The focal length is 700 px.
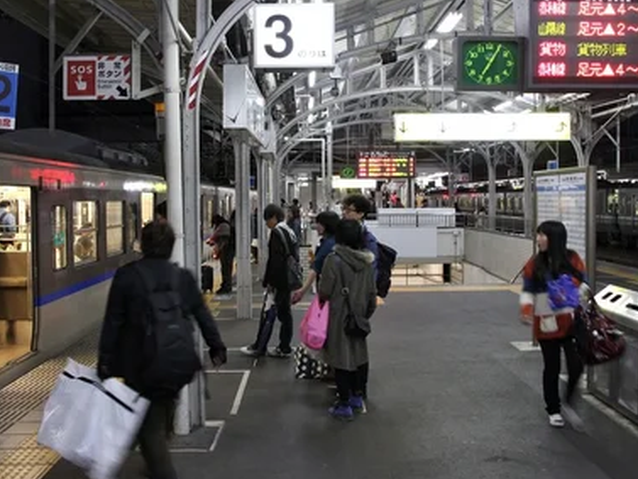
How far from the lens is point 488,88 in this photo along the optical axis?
22.3ft

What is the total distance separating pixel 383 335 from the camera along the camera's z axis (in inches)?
335

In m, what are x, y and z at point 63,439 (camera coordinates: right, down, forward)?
(-1.30, 1.01, 3.56)

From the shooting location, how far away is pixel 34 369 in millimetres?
7171

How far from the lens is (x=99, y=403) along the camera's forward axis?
358 centimetres

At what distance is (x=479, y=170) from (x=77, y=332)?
45327mm

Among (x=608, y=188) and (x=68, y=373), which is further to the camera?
(x=608, y=188)

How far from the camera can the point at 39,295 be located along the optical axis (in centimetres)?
735

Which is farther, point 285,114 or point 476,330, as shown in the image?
point 285,114

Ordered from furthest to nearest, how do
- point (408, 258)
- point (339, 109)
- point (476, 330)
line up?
point (339, 109)
point (408, 258)
point (476, 330)

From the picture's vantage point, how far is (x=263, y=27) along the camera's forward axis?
6.22 m

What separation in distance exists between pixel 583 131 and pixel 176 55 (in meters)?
15.2

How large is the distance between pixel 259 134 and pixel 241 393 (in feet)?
14.6

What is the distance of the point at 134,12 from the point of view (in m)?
10.3

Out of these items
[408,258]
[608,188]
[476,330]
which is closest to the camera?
[476,330]

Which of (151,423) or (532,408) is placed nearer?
(151,423)

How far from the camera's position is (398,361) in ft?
23.9

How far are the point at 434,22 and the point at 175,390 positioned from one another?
1361 cm

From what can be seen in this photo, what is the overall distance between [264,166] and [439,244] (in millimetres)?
5802

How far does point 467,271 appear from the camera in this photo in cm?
2166

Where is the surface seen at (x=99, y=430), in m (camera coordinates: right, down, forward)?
(-1.11, 0.97, 3.55)

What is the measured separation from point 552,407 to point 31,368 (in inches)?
200

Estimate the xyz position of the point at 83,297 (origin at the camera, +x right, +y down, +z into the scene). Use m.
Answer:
(-2.93, 0.71, 8.67)
